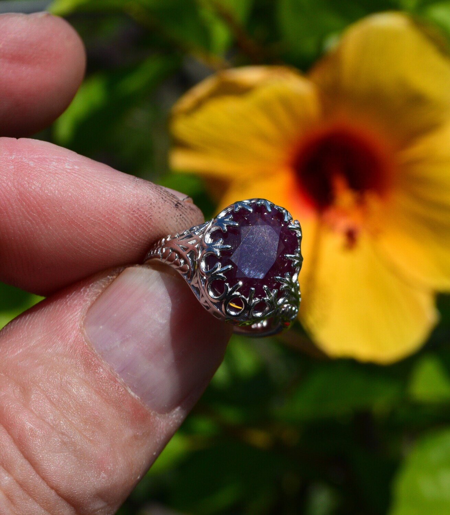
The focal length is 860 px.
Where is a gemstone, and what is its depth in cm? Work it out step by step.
Pixel: (257, 250)
Opposite edges: (243, 294), (272, 208)
Size in the image = sqrt((272 - 243)^2 + (294 - 208)^2) = 91 px
Physical size: about 1.1 cm
Distance = focal length * physical size / size in the image = 860 * 1.1 / 91 = 10.4 cm
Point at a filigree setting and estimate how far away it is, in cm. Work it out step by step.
Pixel: (217, 279)
Opposite edges: (177, 234), (296, 316)
Size in the image = sqrt((296 - 177)^2 + (316 - 234)^2) = 145 px
Physical size: about 1.7 cm
Distance = focal length * physical size / size in the image = 860 * 1.7 / 145 = 10.1 cm
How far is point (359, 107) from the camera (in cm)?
12.6
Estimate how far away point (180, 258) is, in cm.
10.4
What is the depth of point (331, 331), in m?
0.127
